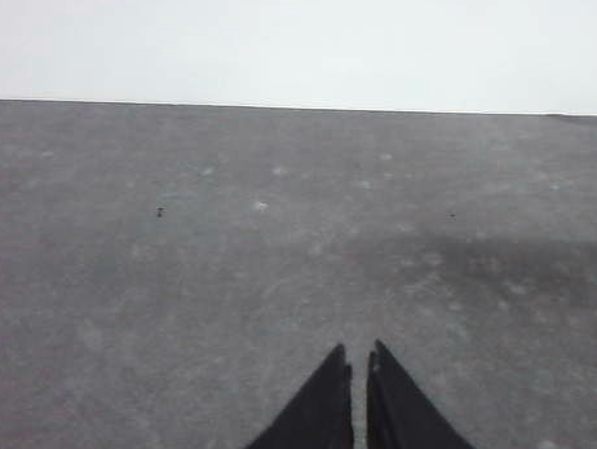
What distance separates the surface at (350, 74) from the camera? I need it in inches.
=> 28.0 in
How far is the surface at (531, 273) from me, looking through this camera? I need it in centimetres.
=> 40.9 cm
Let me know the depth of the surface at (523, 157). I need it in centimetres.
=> 61.3 cm
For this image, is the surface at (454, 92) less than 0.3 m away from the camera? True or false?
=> false
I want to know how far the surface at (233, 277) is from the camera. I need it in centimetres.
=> 39.8 cm
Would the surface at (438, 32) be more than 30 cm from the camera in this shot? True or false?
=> true
